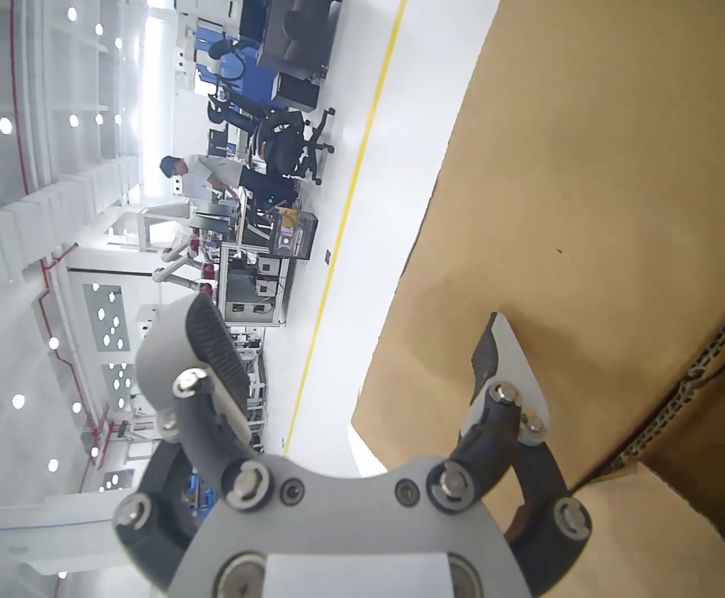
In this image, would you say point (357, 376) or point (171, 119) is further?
point (171, 119)

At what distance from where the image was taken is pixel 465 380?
0.449 feet

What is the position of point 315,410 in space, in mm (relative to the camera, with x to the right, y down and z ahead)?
(-356, 1036, 2555)

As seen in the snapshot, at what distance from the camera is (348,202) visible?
2.132 metres

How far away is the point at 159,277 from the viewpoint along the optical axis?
332.2 cm

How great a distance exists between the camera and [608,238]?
9.2 cm

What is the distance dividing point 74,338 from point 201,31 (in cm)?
577.6

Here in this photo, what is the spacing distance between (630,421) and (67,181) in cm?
644.4

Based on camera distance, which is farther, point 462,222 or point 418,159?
point 418,159

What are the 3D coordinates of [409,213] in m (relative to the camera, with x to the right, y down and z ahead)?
(0.302, -0.470, 1.447)

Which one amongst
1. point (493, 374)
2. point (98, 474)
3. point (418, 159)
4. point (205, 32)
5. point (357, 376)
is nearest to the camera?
point (493, 374)

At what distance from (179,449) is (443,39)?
183.2 cm

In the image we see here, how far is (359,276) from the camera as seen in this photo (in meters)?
1.913

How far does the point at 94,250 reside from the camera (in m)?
4.812

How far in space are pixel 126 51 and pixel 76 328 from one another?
5.221 metres

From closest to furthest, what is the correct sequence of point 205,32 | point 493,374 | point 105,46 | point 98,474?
point 493,374 → point 205,32 → point 105,46 → point 98,474

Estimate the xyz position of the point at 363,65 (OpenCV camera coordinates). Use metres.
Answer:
(0.080, -1.814, 2.002)

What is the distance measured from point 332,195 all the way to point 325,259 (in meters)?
0.571

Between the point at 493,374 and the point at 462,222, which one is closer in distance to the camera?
the point at 493,374

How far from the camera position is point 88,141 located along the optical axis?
4.580 m

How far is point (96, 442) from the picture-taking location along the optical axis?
5.301 metres

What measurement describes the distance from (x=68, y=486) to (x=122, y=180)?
6.048 meters

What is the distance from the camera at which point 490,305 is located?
126mm
